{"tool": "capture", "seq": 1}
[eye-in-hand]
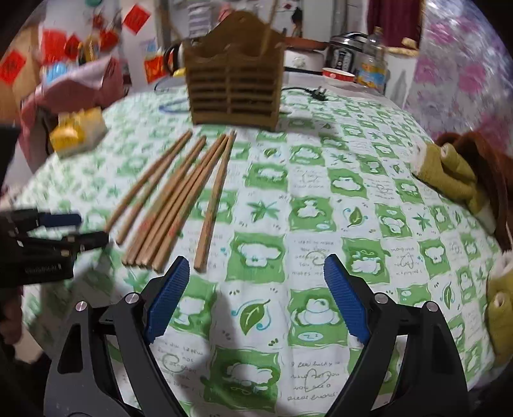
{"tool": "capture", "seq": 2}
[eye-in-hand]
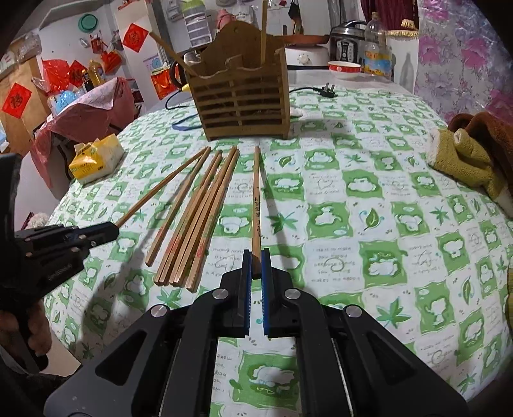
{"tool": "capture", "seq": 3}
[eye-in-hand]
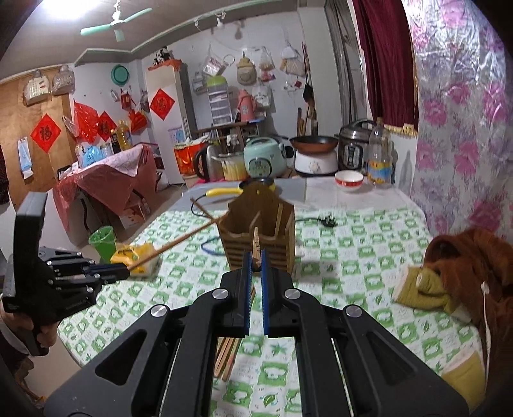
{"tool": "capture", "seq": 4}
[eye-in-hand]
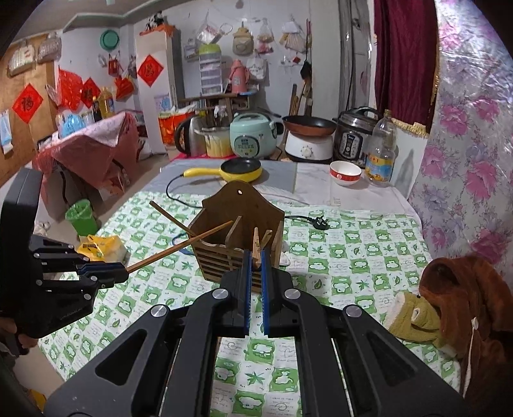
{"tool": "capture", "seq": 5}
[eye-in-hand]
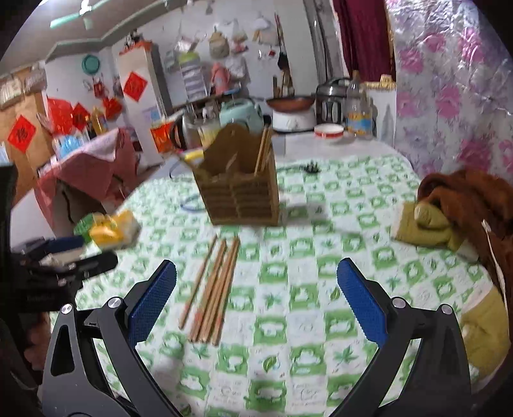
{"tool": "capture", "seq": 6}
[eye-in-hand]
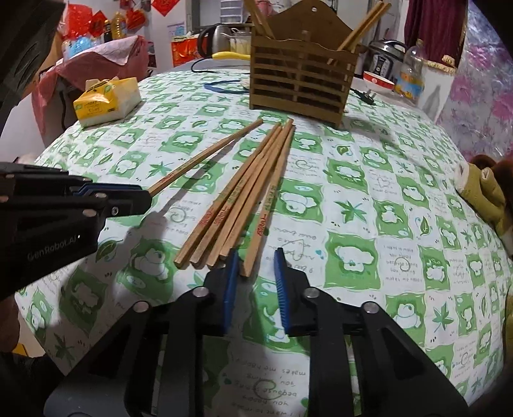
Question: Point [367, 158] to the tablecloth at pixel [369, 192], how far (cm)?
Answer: roughly 6.4 cm

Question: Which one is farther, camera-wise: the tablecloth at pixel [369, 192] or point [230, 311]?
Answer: The tablecloth at pixel [369, 192] is the more distant one.

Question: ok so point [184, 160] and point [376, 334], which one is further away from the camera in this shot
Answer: I'd go with point [184, 160].

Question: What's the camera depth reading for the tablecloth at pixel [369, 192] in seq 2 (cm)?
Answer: Approximately 18.9 cm.

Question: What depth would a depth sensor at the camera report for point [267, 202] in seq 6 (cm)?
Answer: Roughly 15.3 cm.

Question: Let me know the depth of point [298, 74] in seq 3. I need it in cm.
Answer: Depth: 193.9 cm.

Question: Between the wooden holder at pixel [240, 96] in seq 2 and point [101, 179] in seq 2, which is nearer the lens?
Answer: The wooden holder at pixel [240, 96] in seq 2 is nearer.

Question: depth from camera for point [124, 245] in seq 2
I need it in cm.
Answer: 19.8 cm.

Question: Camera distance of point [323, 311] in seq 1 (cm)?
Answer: 11.7 cm from the camera.

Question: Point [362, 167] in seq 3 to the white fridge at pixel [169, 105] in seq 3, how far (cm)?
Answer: ~233.5 cm

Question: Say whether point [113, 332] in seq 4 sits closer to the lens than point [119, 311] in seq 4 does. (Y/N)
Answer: Y

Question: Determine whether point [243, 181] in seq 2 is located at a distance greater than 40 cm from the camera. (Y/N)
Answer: N

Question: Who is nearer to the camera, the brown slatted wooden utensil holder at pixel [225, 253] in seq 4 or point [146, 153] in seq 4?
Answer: It looks like the brown slatted wooden utensil holder at pixel [225, 253] in seq 4 is nearer.

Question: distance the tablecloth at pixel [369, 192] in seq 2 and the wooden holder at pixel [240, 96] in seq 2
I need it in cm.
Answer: About 21.4 cm, straight-line.

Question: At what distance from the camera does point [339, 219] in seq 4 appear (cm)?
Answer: 49.6 cm from the camera.

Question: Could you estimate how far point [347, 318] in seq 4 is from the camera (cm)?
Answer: About 6.0 cm.

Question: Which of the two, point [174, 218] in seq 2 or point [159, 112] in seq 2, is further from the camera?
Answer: I think point [159, 112] in seq 2.

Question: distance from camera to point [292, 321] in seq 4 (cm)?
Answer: It's about 6.7 cm away.

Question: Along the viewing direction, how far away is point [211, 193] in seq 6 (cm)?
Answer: It's 16.1 cm away.

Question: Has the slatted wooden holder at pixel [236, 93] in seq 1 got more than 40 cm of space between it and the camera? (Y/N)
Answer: N

